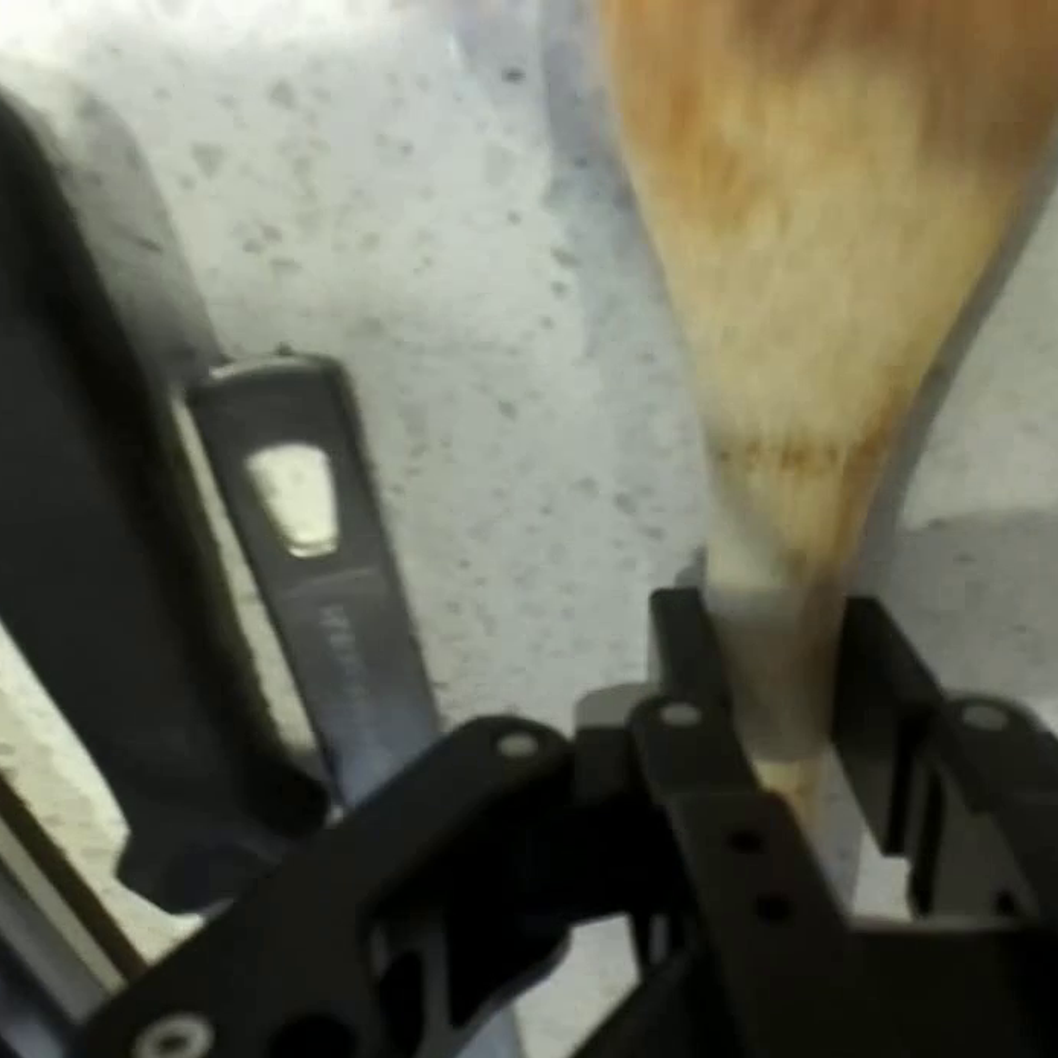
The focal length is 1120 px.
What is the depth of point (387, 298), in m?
0.147
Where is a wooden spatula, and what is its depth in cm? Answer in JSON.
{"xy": [825, 291], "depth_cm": 13.0}
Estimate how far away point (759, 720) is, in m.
0.161
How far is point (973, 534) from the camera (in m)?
0.171
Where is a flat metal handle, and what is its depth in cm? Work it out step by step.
Location: (331, 610)
Edges: (262, 598), (393, 550)
Apparent size = √((393 − 262)² + (598 − 550)²) = 140 px
Physical size ≈ 2.1 cm
Depth = focal length × physical size ÷ apparent size = 1120 × 2.1 ÷ 140 = 16.8 cm
